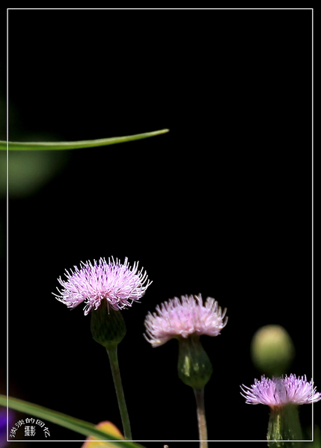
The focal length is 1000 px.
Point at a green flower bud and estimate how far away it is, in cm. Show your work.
Position in the image: (193, 362)
Opposite edges: (188, 337), (199, 388)
Span in pixels = √((199 − 188)² + (388 − 337)²) = 52 px
Actual span ≈ 1.5 cm
Distance from the camera = focal length × actual span ÷ span in pixels = 1000 × 1.5 ÷ 52 = 28.8 cm
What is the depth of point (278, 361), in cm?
24.5
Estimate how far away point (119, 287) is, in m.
0.337
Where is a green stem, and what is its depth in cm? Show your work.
Position in the image: (120, 391)
Opposite edges: (111, 348), (129, 439)
Span in pixels = √((129 − 111)² + (439 − 348)²) = 93 px
Actual span ≈ 2.8 cm
Distance from the camera = focal length × actual span ÷ span in pixels = 1000 × 2.8 ÷ 93 = 30.1 cm
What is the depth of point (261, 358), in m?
0.246
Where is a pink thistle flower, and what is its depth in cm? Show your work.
Position in the image: (103, 284)
Opposite edges: (54, 294), (150, 281)
Span in pixels = √((150 − 54)² + (294 − 281)²) = 97 px
Actual span ≈ 3.3 cm
Distance from the camera = focal length × actual span ÷ span in pixels = 1000 × 3.3 ÷ 97 = 34.0 cm
